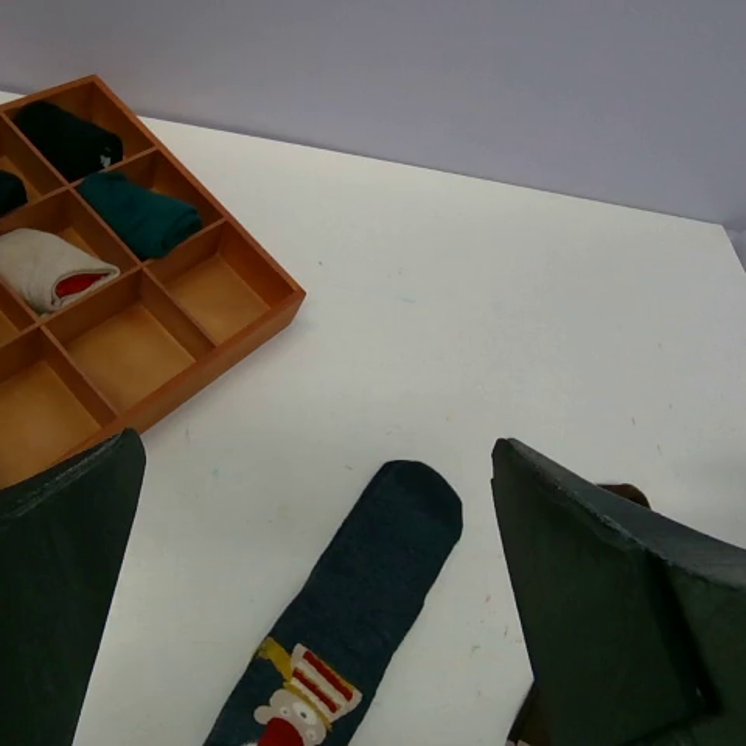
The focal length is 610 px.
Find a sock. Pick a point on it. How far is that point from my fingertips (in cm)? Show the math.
Where the fingertips would meet: at (315, 449), depth ≈ 14.9 cm
Sock: at (305, 690), depth ≈ 38.9 cm
Ahead = object depth - fingertip depth = 38.9 - 14.9 = 24.0 cm
Right of the fingertips ≈ -1.6 cm
Down from the fingertips ≈ 18.5 cm
Straight-line distance = √(ahead² + right² + down²) = √(24.0² + (-1.6)² + 18.5²) = 30.3 cm
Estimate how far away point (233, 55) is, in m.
0.52
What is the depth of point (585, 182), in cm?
72.4
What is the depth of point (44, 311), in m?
0.40
